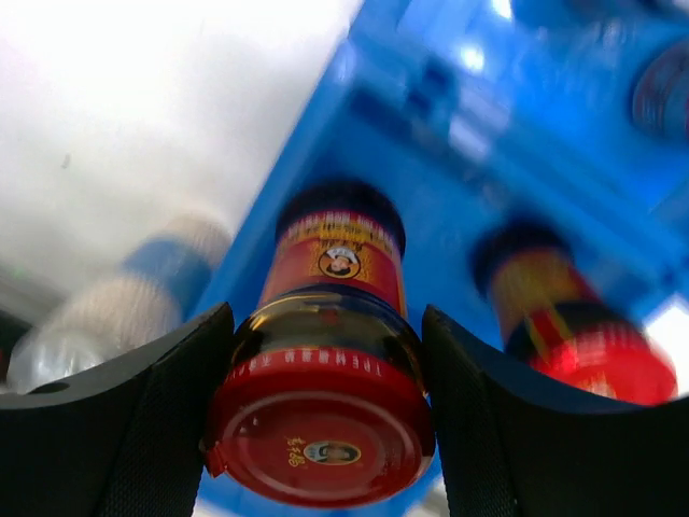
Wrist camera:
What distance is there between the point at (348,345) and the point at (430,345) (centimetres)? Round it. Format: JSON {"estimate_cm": 3}
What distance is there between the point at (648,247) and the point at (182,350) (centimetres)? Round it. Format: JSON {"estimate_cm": 19}
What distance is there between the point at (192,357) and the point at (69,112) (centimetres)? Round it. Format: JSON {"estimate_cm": 27}
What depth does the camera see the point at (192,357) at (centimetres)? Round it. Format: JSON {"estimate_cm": 10}
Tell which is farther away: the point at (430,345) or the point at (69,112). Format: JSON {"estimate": "point at (69,112)"}
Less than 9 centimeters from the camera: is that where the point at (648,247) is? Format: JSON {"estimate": false}
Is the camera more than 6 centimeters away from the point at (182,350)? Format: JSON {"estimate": true}
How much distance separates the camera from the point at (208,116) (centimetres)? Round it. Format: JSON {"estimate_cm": 28}
